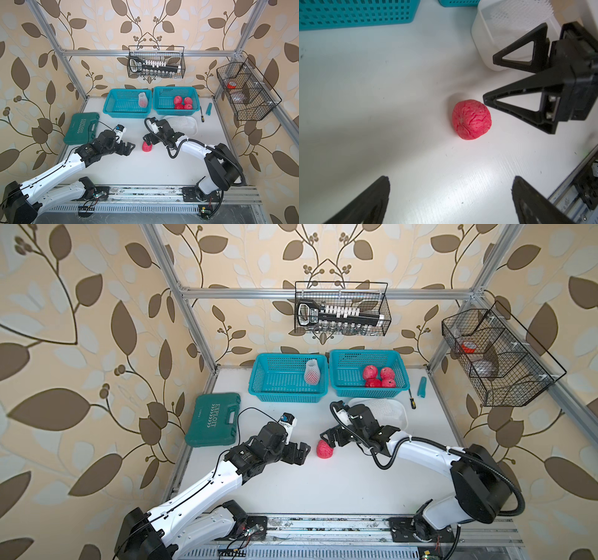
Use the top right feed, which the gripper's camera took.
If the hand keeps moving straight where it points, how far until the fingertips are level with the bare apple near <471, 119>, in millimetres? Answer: 130 mm
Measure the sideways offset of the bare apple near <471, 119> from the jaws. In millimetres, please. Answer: 37 mm right
